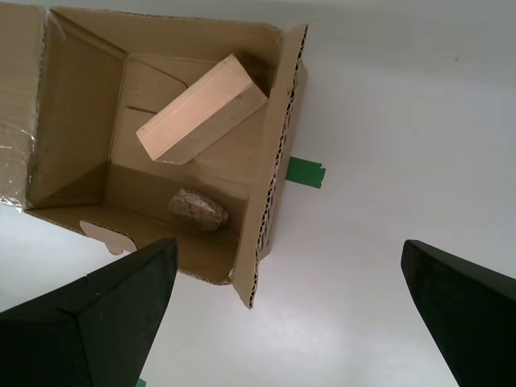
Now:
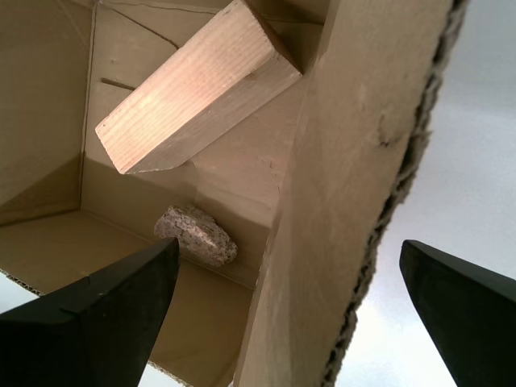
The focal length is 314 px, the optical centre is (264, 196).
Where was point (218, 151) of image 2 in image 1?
[214, 151]
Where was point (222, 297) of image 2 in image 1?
[219, 248]
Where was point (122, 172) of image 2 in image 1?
[154, 159]
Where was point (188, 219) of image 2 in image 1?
[194, 196]
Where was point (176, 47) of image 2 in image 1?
[185, 84]
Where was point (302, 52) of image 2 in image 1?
[267, 85]
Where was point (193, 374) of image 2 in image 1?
[206, 274]
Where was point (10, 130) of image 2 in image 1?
[68, 137]
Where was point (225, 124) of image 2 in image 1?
[220, 131]
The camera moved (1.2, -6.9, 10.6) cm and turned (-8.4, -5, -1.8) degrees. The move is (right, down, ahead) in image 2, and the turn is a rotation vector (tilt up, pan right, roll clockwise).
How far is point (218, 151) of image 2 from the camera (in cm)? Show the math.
In image 1: (214, 151)
Lens distortion: small
Corrected for the turn = (214, 151) rotated by (8.4, 5, 1.8) degrees = (243, 102)
Disparity in y = 102 - 151 = -49 px
Pixels from centre = 102 - 196 = -94 px
Depth = (focal length · move down - pixels from centre · move ahead) / disparity = (314 · (-6.9) - (-94) · 10.6) / (-49) = (-2166.6 - (-996.4)) / (-49) = -1170.2 / (-49) = 23.9 cm
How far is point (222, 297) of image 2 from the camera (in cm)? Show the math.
In image 1: (219, 248)
Lens distortion: small
Corrected for the turn = (219, 248) rotated by (8.4, 5, 1.8) degrees = (246, 200)
Disparity in y = 200 - 297 = -97 px
Pixels from centre = 200 - 196 = 4 px
Depth = (focal length · move down - pixels from centre · move ahead) / disparity = (314 · (-6.9) - 4 · 10.6) / (-97) = (-2166.6 - 42.4) / (-97) = -2209 / (-97) = 22.8 cm
